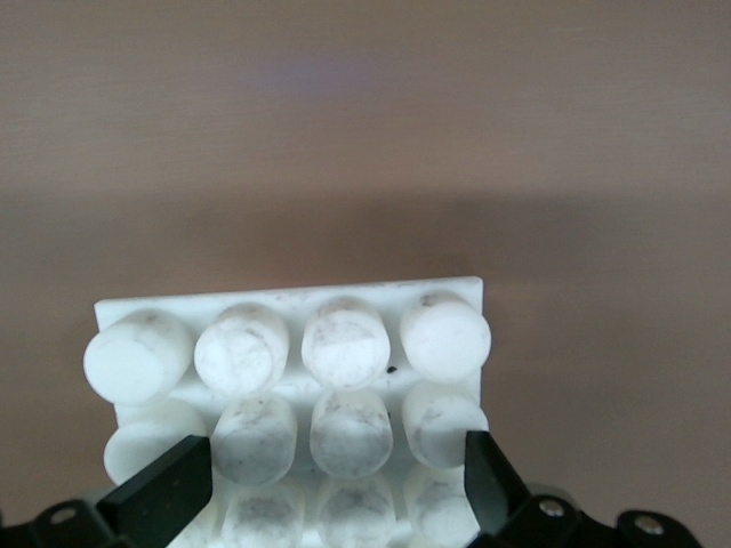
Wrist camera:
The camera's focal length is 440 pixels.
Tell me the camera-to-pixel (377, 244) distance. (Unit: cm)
15.0 cm

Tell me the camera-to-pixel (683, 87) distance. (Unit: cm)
14.7 cm

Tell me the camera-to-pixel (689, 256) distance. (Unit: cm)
16.0 cm

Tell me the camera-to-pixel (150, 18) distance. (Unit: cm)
13.0 cm

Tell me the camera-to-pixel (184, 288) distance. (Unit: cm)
14.7 cm

